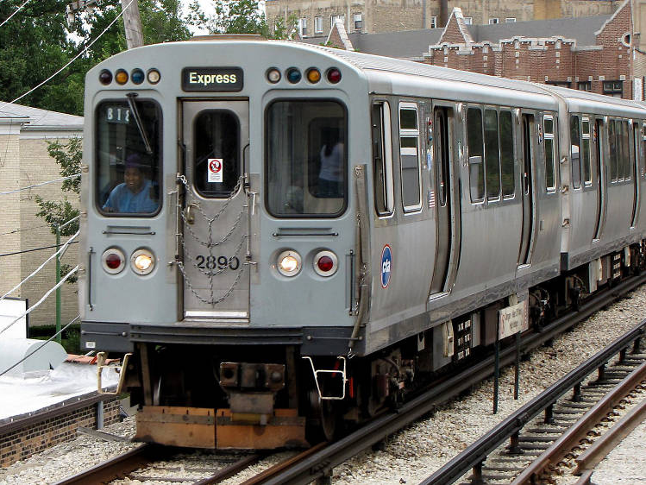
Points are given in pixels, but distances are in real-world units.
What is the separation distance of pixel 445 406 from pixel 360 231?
653 centimetres

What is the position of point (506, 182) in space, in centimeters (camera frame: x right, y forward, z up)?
(199, 2414, 65)

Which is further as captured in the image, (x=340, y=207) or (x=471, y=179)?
(x=471, y=179)

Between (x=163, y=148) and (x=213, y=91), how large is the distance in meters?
0.59

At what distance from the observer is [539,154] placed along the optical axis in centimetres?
2694

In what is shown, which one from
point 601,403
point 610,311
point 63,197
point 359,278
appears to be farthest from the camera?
point 63,197

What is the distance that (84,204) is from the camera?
17.5m

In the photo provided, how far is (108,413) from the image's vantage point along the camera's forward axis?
25546 millimetres

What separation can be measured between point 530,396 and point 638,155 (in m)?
16.0

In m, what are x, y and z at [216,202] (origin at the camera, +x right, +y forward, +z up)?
(-0.82, 17.09, 0.31)

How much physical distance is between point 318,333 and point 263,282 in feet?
1.86

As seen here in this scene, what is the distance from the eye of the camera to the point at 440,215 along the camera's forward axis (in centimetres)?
2030

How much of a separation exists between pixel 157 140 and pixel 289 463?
2.68 m

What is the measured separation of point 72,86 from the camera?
71123 millimetres

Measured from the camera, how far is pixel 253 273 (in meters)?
16.8

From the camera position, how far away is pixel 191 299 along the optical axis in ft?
56.4

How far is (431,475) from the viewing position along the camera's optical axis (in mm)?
16328

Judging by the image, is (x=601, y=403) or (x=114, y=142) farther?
(x=601, y=403)

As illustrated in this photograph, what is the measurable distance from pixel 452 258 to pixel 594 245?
42.5ft

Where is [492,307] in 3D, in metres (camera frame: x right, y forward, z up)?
(1.91, 25.08, -0.73)

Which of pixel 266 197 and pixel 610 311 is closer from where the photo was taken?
pixel 266 197

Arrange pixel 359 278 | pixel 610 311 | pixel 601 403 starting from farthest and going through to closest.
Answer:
pixel 610 311 → pixel 601 403 → pixel 359 278

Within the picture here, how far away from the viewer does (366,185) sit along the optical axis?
54.0ft
